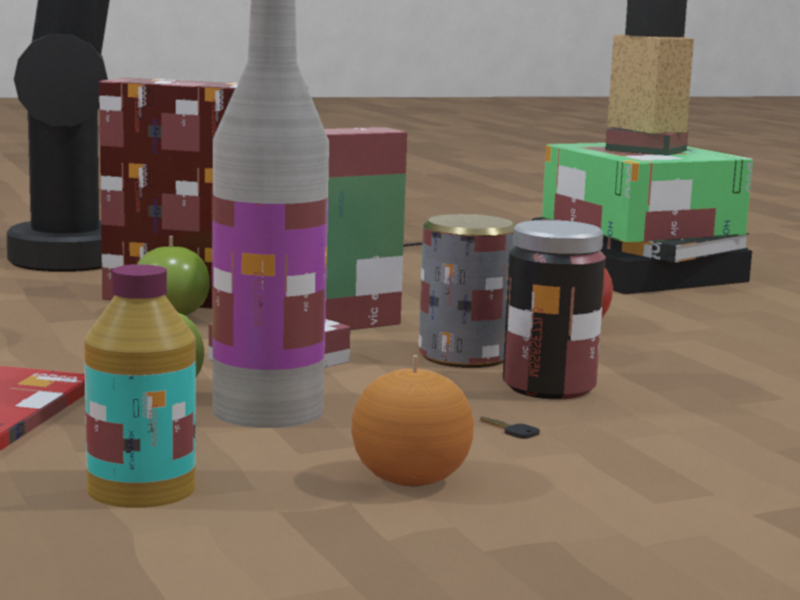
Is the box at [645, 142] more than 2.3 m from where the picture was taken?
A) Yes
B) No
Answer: B
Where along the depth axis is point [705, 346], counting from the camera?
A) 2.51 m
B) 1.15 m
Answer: B
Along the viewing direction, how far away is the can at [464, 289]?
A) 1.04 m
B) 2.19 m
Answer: A
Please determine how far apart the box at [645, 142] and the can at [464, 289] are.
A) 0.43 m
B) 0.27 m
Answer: A
